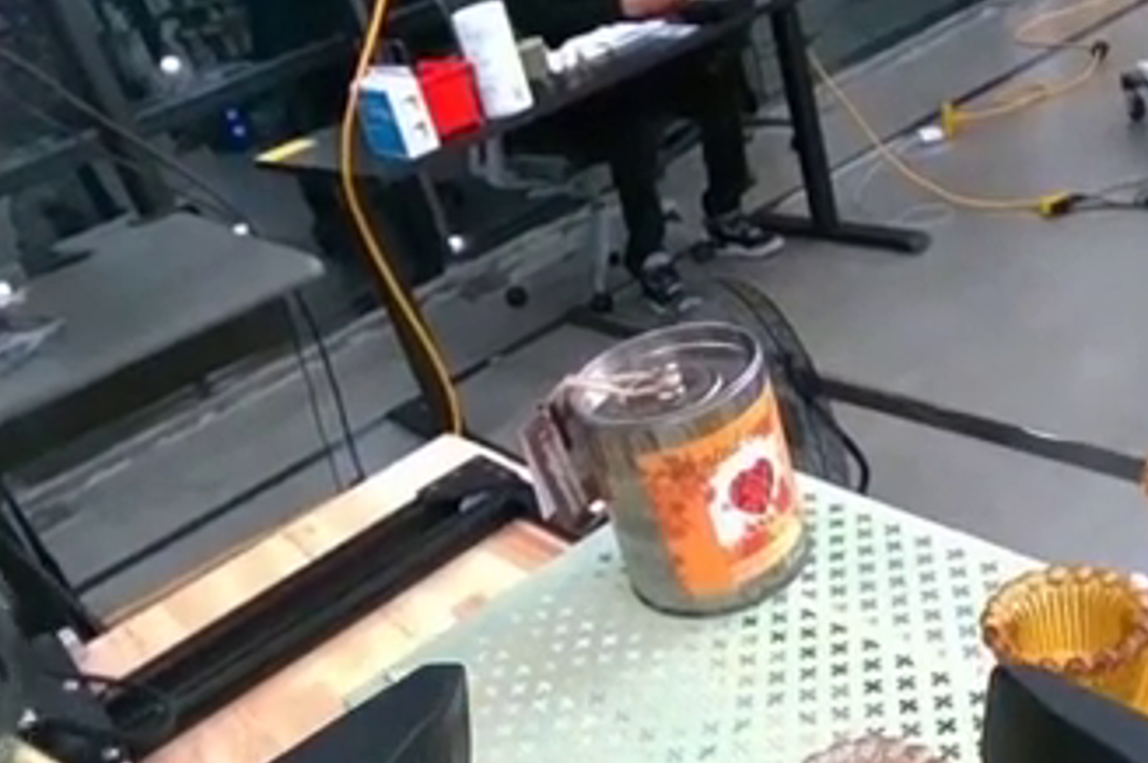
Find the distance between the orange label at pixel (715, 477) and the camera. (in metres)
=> 0.413
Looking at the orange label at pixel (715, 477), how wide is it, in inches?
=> 2.2
